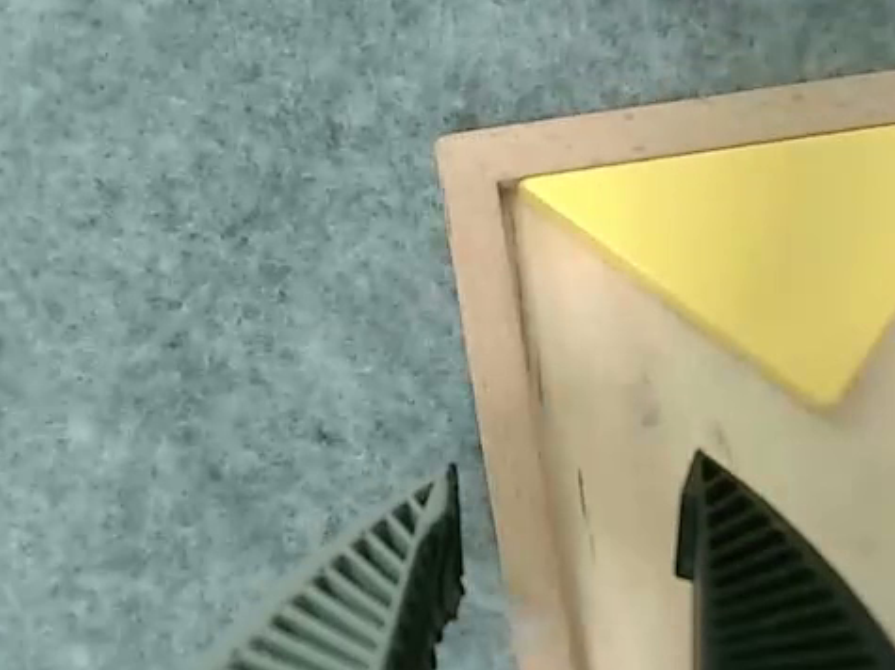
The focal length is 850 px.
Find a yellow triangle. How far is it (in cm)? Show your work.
Pixel: (794, 243)
Opposite edges: (777, 142), (814, 403)
Span in pixels = sqrt((814 - 777)^2 + (403 - 142)^2) = 264 px
Physical span ≈ 4.8 cm
Depth = focal length * physical span / span in pixels = 850 * 4.8 / 264 = 15.5 cm
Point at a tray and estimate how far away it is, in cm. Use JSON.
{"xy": [528, 546], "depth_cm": 15.5}
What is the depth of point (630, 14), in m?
0.16
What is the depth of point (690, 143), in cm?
15.5
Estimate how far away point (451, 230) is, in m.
0.16
